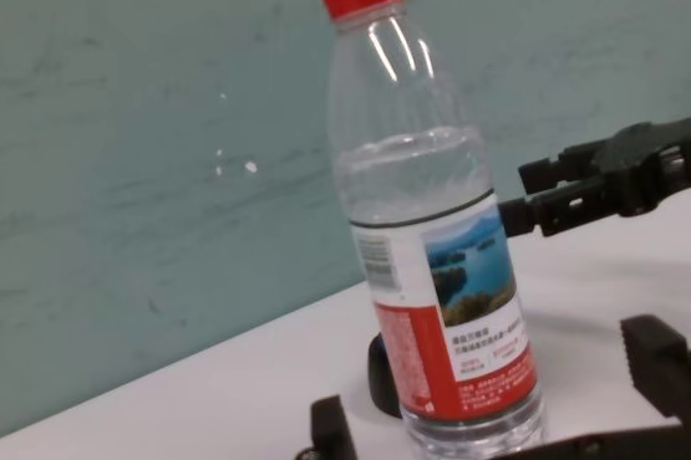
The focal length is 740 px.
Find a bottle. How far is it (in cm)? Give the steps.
Location: (413, 183)
Edges: (353, 230), (493, 190)
Apparent size = √((493 - 353)² + (230 - 190)²) = 146 px
True size ≈ 5.9 cm
Depth = focal length · true size / apparent size = 740 · 5.9 / 146 = 29.9 cm
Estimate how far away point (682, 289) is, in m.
0.466
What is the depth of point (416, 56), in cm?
29.4
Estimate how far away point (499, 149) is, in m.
0.688
